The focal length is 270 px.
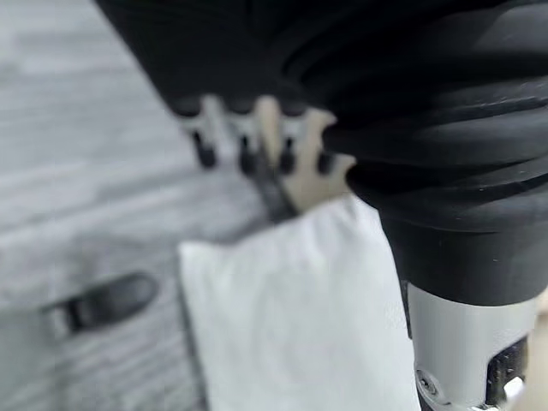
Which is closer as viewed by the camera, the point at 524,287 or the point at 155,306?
the point at 524,287

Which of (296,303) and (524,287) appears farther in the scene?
(296,303)

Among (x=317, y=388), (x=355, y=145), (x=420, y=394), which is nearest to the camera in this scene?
(x=355, y=145)

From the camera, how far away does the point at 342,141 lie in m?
0.07

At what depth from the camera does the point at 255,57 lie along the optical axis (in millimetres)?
73

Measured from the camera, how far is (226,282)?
1.183 feet

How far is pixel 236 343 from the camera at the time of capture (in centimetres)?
33.0

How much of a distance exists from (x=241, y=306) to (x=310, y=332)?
95mm

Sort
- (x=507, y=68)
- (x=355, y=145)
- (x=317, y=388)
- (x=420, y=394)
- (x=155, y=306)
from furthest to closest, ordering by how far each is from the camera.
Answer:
(x=155, y=306) → (x=317, y=388) → (x=420, y=394) → (x=355, y=145) → (x=507, y=68)

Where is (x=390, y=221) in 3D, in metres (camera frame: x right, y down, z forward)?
(0.033, 0.000, 0.080)

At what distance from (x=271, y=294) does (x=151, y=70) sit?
0.28 metres

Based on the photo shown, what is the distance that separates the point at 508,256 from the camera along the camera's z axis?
0.07 m

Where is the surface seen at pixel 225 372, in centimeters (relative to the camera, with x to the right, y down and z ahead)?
(-6.8, 18.9, 33.6)

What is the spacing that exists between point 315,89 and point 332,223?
0.817ft

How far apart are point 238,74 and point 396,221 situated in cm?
6.4

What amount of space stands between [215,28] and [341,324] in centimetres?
27.0

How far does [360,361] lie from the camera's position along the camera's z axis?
26.0 centimetres

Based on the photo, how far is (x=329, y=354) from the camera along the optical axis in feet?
0.90

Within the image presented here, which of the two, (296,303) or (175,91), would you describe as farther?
(296,303)

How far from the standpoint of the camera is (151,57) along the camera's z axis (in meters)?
0.07

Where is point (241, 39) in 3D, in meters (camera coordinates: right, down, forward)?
(-0.010, -0.046, 0.068)

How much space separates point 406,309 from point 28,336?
1.536 ft

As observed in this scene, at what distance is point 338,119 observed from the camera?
0.241ft
